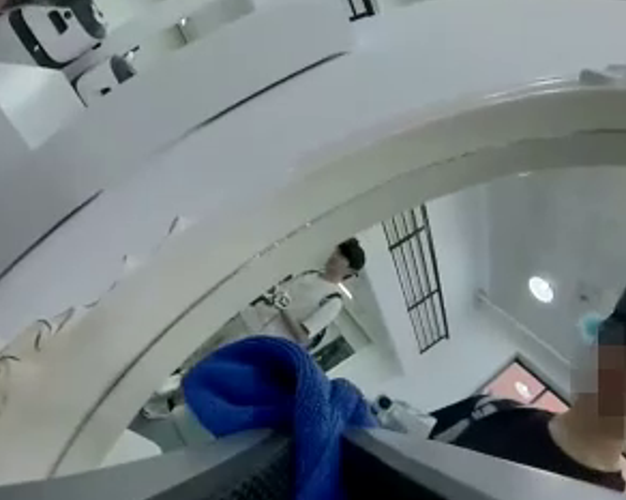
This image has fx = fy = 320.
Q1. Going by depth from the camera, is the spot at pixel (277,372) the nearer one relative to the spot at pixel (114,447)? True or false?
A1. true

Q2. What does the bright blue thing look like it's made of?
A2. Soft woven fabric

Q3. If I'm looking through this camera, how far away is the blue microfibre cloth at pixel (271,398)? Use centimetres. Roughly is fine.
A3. 11 cm

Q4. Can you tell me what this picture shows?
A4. A tilted close-up view past a large curved white rim shows a gripper with a bunched blue cloth, with people and a white-walled room beyond.

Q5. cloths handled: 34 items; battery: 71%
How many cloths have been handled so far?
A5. 34 items

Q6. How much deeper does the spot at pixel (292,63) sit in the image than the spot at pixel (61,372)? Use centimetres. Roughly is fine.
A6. 85 cm

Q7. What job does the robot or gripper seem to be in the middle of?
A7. Handling a cloth, perhaps wiping or laundry

